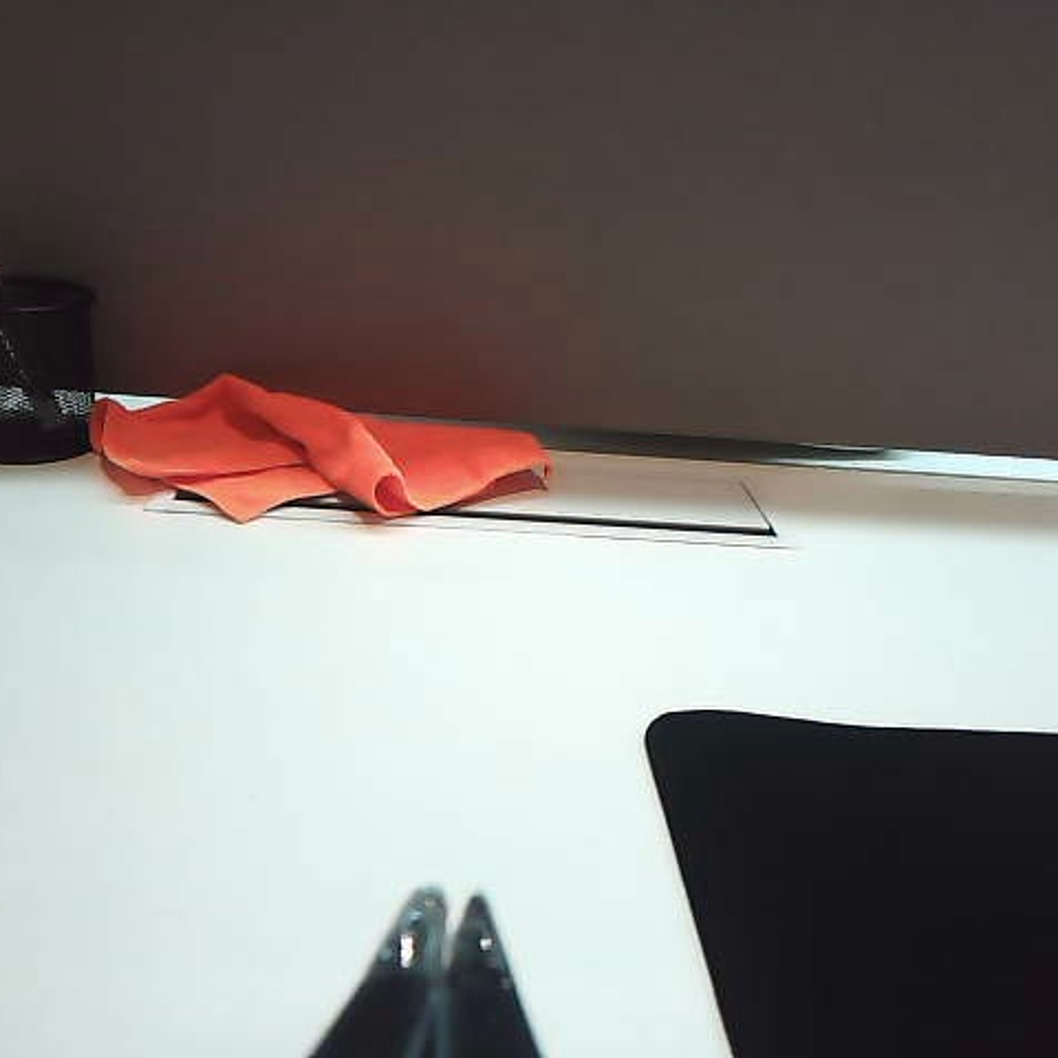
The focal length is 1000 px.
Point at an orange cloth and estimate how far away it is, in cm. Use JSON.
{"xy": [234, 441], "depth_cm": 65.7}
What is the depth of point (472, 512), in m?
0.625
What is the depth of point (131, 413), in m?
0.652
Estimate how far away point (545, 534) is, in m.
0.604
